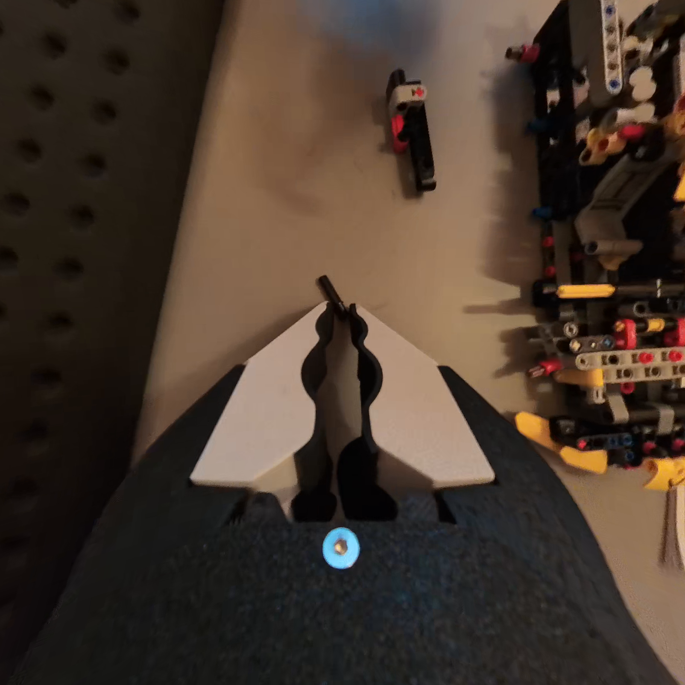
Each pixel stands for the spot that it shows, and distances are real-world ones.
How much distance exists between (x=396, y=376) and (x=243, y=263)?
100 millimetres

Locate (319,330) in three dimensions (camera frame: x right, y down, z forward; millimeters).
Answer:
(-9, -5, 115)

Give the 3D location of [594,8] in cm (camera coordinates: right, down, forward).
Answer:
(11.1, -14.7, 13.0)

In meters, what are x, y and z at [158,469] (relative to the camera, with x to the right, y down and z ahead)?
(-0.040, 0.028, 0.067)

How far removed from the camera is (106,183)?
0.123 m

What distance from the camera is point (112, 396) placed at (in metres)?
0.128

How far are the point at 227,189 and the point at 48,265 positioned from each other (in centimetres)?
7.9

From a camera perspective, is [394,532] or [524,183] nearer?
[394,532]

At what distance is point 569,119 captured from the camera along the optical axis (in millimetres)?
146

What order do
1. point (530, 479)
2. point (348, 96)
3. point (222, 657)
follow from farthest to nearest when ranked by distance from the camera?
point (348, 96), point (530, 479), point (222, 657)

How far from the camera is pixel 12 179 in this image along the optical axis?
0.389ft

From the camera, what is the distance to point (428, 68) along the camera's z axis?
0.528 feet

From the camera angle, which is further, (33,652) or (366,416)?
(366,416)

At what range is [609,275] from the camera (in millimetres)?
161

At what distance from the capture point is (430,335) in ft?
0.525

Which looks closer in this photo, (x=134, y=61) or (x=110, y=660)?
(x=110, y=660)

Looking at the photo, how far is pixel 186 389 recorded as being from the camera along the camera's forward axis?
0.477ft

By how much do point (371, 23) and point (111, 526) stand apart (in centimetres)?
23.3

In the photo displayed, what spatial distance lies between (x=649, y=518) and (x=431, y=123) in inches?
10.06

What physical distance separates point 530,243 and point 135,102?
0.656 feet

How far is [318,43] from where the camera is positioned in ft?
0.506

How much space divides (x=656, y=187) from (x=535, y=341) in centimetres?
8.7

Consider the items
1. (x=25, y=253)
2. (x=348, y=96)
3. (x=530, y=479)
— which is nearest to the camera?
(x=530, y=479)
